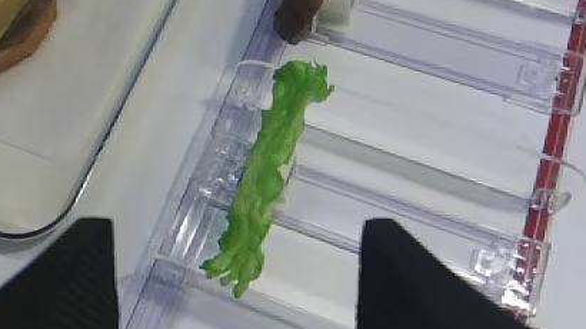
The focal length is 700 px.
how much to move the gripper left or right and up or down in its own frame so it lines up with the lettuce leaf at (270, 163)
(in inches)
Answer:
It's 0.5 in right and 2.2 in down in the gripper's frame.
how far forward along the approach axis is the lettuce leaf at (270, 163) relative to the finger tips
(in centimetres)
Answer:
14.8 cm ahead.
